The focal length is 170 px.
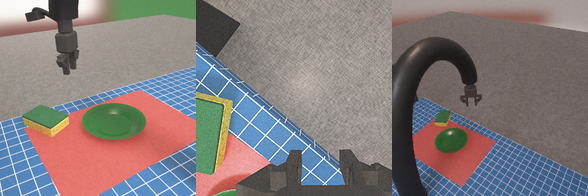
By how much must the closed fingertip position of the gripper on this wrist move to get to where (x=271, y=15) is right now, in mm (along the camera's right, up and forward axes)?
(-140, 476, 710)

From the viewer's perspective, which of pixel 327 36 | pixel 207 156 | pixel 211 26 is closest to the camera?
pixel 207 156

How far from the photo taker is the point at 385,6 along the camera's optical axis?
80.1 centimetres

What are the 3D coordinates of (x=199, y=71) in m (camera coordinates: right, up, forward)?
(-0.131, 0.036, 0.242)

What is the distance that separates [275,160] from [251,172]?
0.142 ft

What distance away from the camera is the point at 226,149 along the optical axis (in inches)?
10.21

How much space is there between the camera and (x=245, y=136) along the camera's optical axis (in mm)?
253

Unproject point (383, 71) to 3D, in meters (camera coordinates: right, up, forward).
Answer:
(0.473, 0.140, 0.858)

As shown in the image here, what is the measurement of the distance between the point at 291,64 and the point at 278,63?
0.244ft

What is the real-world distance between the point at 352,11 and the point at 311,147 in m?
0.812

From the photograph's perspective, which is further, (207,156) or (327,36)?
(327,36)

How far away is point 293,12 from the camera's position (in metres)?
0.852

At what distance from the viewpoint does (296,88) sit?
921 millimetres

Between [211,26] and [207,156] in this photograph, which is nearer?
[207,156]

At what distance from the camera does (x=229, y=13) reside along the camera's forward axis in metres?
0.885

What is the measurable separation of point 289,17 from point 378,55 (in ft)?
1.627

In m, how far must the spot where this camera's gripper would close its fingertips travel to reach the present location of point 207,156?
0.158

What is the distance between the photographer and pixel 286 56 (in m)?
0.896

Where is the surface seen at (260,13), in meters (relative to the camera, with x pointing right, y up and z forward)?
(-0.172, 0.434, 0.869)

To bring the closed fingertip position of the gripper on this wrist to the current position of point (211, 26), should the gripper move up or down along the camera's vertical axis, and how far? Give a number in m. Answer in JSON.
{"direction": "up", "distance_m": 0.352}

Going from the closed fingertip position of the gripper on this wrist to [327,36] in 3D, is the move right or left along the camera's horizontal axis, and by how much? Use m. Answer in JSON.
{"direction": "right", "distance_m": 0.151}

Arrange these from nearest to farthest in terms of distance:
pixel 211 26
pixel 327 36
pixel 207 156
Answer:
pixel 207 156 < pixel 211 26 < pixel 327 36

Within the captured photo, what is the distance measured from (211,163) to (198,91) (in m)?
0.101

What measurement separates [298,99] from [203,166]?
0.719 meters

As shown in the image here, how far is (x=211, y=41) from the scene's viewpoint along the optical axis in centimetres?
79.4

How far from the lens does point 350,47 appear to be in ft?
2.800
